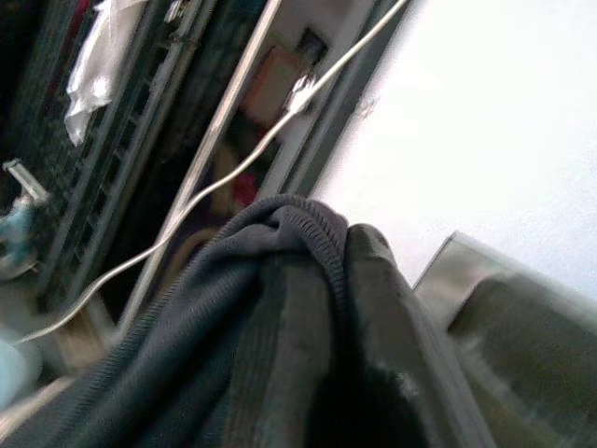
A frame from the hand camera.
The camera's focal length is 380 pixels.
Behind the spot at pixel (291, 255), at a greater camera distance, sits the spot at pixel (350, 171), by sixty-one centimetres.
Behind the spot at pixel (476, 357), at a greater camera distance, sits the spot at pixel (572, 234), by ten centimetres.
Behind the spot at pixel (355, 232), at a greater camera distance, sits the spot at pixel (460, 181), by forty-seven centimetres.
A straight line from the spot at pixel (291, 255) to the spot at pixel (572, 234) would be fifty centimetres long.
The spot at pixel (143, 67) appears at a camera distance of one hundred nineteen centimetres.
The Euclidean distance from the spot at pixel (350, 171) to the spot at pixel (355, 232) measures sixty-two centimetres.
